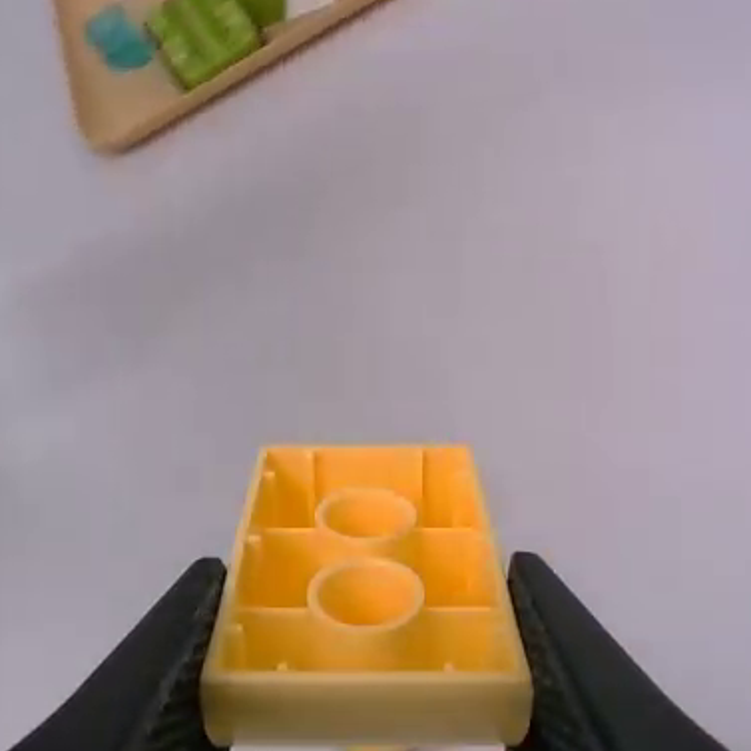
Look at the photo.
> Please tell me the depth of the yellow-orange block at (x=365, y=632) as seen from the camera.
Around 80 mm.
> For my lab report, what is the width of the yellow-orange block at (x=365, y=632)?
Something like 31 mm.
